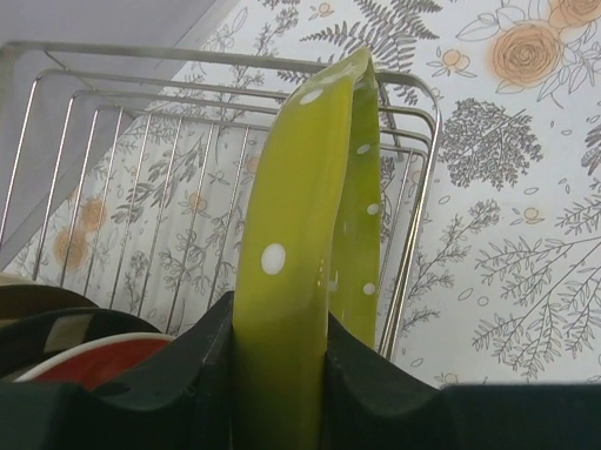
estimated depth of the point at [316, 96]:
13 cm.
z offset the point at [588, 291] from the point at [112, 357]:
5 cm.
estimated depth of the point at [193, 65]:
38 cm.
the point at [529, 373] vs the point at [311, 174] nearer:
The point at [311, 174].
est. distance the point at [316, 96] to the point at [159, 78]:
30 cm.
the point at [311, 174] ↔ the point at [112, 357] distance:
17 cm.
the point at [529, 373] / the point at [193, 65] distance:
33 cm.
